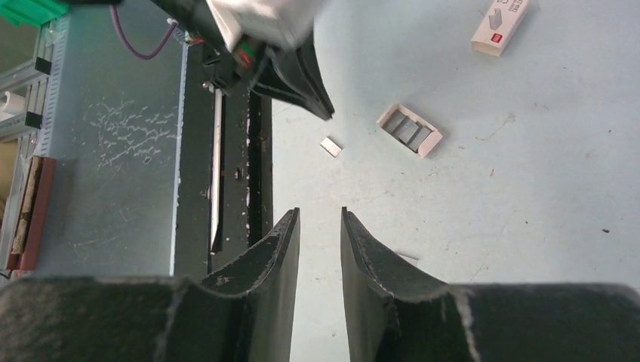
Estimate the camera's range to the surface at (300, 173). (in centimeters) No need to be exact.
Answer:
Roughly 39 cm.
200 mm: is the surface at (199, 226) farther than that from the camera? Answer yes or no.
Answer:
yes
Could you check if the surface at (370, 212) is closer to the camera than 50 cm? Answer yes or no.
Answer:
yes
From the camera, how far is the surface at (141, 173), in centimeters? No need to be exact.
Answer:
Its depth is about 50 cm.
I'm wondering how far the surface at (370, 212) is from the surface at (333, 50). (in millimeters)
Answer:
roughly 209 mm
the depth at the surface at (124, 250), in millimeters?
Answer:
483 mm, roughly.
